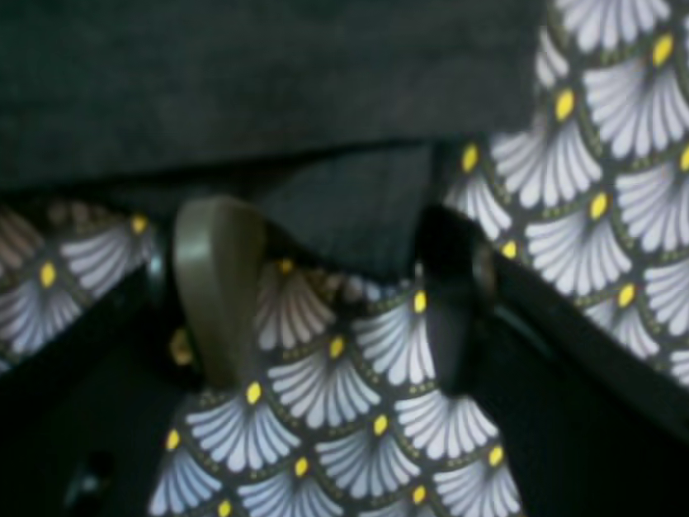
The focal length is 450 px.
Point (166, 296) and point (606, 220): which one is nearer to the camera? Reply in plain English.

That would be point (166, 296).

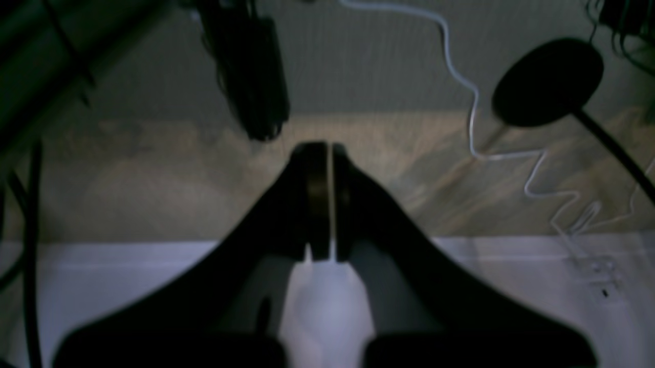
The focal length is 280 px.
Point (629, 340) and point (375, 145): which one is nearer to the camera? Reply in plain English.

That would be point (375, 145).

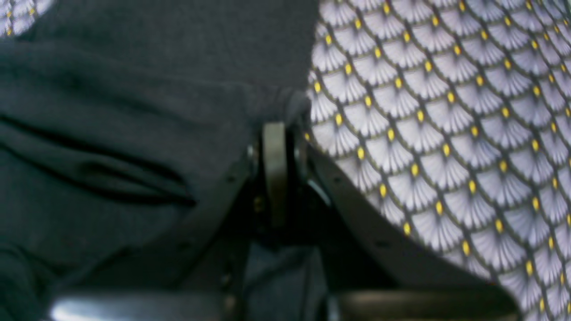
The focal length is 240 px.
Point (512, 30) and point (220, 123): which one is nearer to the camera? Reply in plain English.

That would be point (220, 123).

